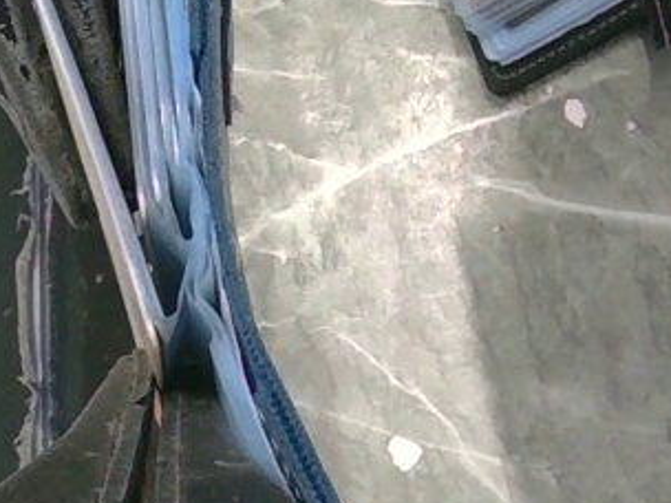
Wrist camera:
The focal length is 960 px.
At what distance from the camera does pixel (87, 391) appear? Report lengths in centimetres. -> Close to 34.3 cm.
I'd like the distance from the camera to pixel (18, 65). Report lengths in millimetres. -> 136 mm from the camera.
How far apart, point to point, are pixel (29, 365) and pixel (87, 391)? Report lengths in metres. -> I'd say 0.028 m.
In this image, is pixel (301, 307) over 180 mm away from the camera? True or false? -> True
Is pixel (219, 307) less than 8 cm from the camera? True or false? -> False
